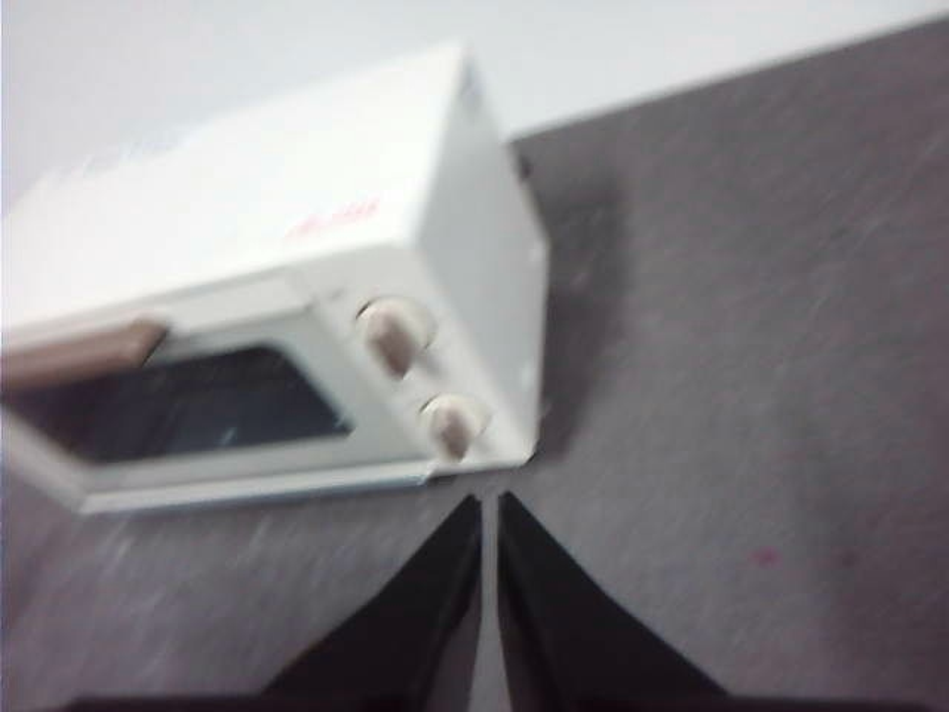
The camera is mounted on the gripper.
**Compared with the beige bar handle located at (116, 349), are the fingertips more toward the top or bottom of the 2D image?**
bottom

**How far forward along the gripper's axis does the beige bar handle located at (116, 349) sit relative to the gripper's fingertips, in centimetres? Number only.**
19.5

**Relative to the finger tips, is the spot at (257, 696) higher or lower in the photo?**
lower

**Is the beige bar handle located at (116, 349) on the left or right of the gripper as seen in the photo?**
left

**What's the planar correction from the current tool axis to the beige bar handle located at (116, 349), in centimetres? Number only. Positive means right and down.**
[-17.7, 4.2]

